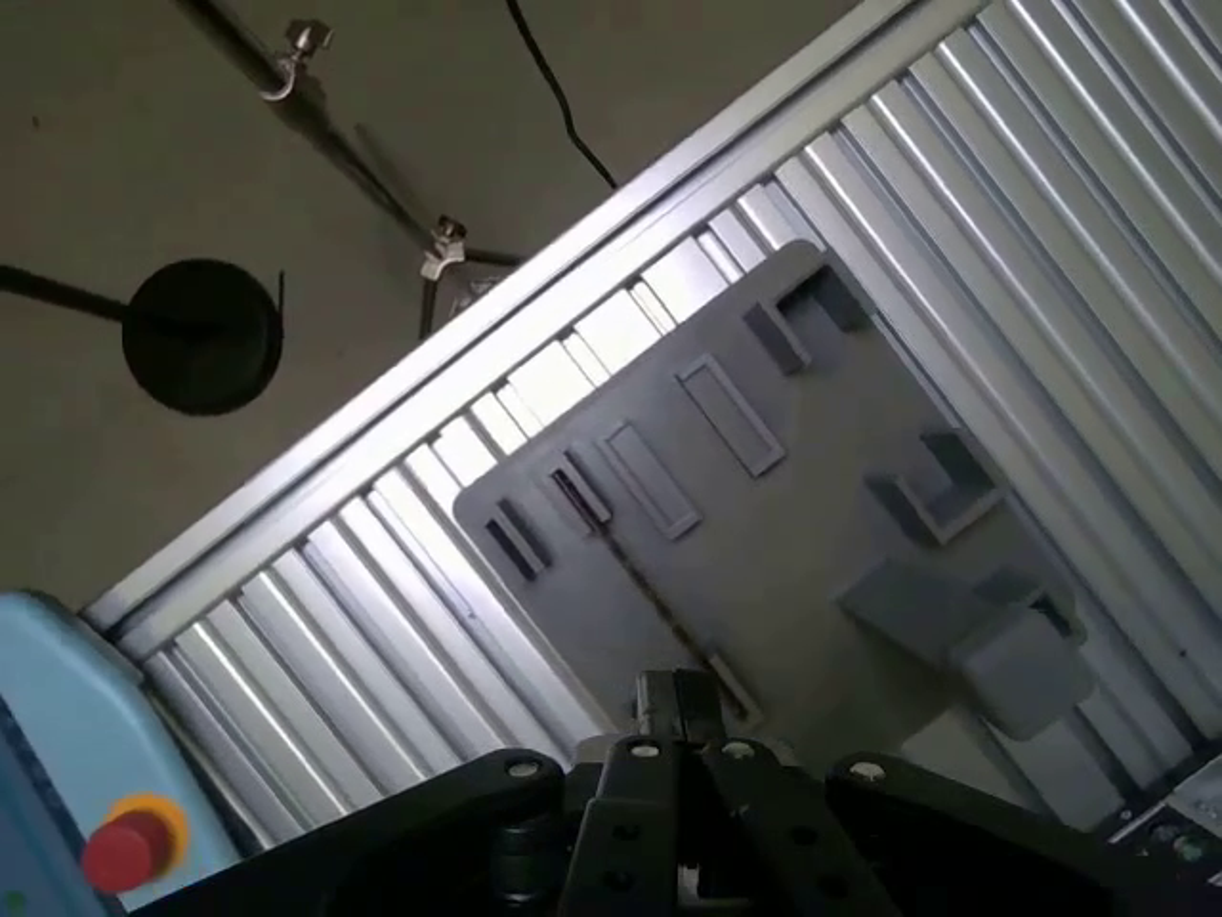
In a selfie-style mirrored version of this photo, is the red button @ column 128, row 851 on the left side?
no

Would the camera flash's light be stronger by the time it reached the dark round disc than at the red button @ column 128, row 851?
no

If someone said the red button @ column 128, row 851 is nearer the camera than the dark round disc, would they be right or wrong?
right

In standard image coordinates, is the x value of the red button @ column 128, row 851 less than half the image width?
yes

